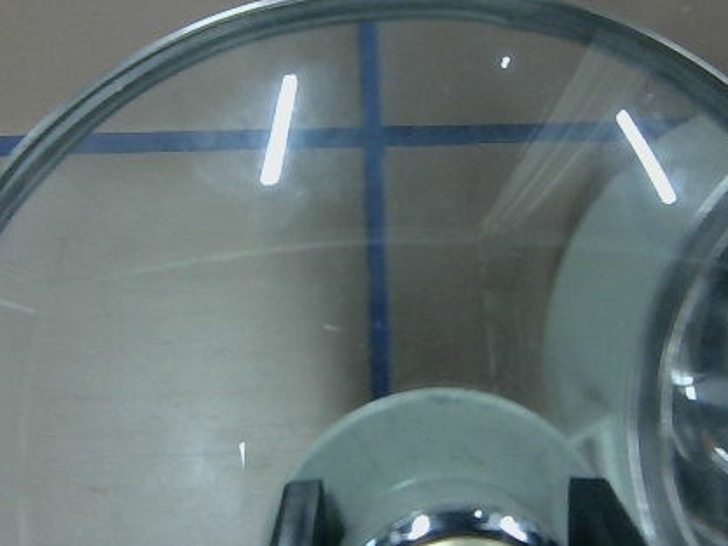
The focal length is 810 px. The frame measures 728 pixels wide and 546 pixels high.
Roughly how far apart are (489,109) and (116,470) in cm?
26.1

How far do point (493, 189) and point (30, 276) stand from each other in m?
0.23

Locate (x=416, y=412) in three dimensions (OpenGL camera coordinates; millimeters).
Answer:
(10, -27, -158)

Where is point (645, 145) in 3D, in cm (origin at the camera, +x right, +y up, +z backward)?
(9.4, 4.3, -26.7)

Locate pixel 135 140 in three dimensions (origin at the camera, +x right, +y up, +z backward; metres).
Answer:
(-0.112, 0.065, -0.397)

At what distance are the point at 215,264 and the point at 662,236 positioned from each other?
22.3cm

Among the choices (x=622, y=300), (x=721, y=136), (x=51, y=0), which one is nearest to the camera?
(x=721, y=136)

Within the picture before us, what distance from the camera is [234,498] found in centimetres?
42.2

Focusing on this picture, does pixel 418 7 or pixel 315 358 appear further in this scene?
pixel 315 358

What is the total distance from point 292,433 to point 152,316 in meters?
0.09

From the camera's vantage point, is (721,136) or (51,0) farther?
(51,0)

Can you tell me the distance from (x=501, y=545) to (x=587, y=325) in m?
0.17

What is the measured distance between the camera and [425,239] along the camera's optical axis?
1.334 ft

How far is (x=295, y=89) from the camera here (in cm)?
39.1

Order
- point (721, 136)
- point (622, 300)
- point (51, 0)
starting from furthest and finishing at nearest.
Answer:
point (51, 0)
point (622, 300)
point (721, 136)

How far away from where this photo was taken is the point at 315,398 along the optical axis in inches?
16.39

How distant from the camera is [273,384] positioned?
41.6cm

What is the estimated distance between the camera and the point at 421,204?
1.326 feet

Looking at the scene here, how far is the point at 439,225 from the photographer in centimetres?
40.5

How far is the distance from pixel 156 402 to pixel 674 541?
0.822 ft

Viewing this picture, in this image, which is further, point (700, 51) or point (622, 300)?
point (700, 51)

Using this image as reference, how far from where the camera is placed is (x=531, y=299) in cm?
40.9

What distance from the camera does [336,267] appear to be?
40.9 cm
